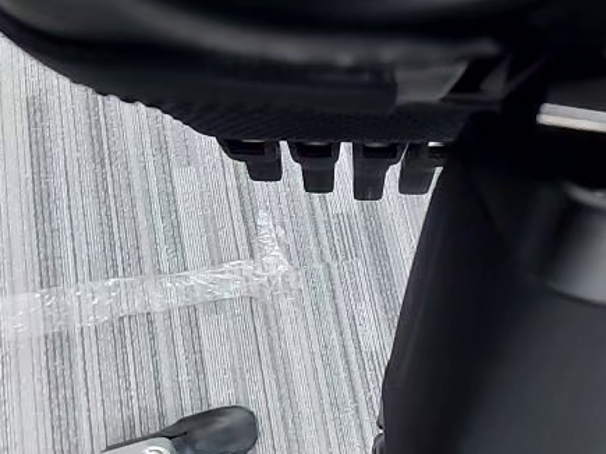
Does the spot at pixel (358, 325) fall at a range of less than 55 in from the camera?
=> yes
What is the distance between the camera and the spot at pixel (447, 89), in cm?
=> 4.8 cm
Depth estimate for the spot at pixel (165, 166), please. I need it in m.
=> 0.641 m
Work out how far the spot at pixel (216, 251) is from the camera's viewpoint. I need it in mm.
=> 620 mm
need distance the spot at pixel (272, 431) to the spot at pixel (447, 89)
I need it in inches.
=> 23.8 in
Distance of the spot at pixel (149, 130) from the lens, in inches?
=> 25.6 in
